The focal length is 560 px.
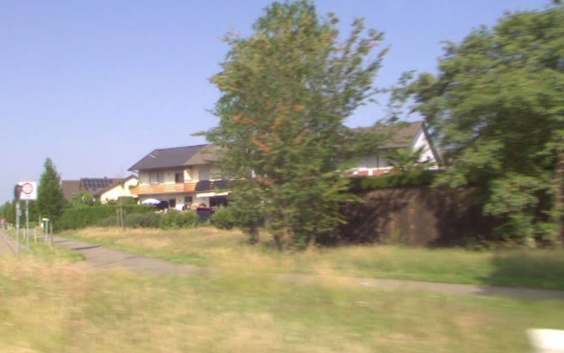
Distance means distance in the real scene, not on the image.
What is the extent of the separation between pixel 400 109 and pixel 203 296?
12.3 m

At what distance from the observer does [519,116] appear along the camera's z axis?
17714 millimetres

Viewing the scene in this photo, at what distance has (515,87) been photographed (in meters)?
15.6

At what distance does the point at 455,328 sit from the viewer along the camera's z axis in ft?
20.5

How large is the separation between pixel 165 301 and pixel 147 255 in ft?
52.6

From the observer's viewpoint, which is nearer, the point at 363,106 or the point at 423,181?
the point at 363,106

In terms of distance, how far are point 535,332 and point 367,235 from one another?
17.0m

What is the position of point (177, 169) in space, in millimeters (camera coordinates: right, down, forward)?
(-11887, -800, 62903)

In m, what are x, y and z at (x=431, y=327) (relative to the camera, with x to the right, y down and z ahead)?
(1.70, 1.68, 6.58)

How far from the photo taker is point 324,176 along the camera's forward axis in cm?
1749

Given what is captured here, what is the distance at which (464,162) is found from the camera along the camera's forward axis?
1663cm

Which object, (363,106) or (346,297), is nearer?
(346,297)

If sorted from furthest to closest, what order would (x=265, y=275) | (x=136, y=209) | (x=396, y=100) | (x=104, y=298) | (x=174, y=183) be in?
(x=174, y=183) > (x=136, y=209) > (x=396, y=100) > (x=265, y=275) > (x=104, y=298)

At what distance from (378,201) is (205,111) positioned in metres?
23.1

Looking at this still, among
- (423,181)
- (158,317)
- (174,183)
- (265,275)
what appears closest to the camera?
(158,317)

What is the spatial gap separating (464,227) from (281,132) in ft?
24.7

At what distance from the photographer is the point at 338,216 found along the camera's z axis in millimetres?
23501

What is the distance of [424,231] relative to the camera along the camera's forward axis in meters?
21.9

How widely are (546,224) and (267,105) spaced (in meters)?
8.89

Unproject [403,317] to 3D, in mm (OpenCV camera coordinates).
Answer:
(1444, 1633, 6834)

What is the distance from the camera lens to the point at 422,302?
7474 millimetres

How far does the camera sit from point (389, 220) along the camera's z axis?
22497 mm

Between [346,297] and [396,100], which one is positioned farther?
[396,100]
